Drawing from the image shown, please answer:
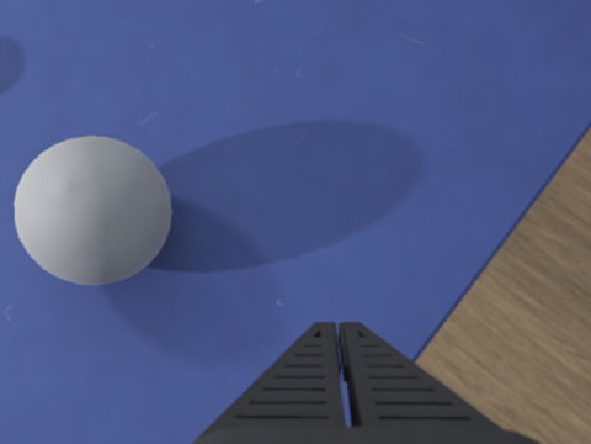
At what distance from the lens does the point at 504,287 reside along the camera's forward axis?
3.751 feet

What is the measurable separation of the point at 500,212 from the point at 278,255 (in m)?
0.099

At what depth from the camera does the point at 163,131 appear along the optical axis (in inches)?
10.19

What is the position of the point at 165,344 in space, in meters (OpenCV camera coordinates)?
(-0.055, 0.052, 0.232)

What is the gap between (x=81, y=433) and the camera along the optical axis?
22.3 centimetres

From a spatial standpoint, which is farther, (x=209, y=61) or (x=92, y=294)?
(x=209, y=61)

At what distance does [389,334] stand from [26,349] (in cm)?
15.4

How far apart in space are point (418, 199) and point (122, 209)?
12.7 cm

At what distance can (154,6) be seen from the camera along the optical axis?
10.93 inches

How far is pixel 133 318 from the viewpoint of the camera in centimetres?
23.5

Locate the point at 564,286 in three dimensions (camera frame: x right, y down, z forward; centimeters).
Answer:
(55.2, 13.3, 114.1)

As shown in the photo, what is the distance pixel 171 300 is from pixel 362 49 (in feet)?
0.486

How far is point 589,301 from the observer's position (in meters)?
1.131

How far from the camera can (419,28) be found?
0.270m

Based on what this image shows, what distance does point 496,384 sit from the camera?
1.093 m
